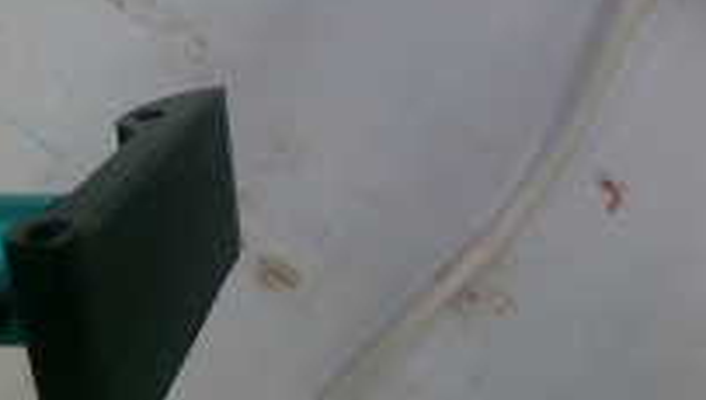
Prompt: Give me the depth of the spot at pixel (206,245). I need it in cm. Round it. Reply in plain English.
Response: The spot at pixel (206,245) has a depth from the camera of 10 cm.

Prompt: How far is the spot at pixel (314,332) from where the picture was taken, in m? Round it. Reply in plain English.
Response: The spot at pixel (314,332) is at a depth of 0.26 m.

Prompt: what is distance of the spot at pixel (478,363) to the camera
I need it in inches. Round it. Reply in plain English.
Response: The camera is separated from the spot at pixel (478,363) by 10 in.

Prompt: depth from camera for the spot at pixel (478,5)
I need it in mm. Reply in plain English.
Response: The distance between the lens and the spot at pixel (478,5) is 227 mm.

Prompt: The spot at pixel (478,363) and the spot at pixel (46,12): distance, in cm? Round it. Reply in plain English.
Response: As the crow flies, the spot at pixel (478,363) to the spot at pixel (46,12) is 18 cm.

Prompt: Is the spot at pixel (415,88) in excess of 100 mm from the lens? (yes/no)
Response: yes

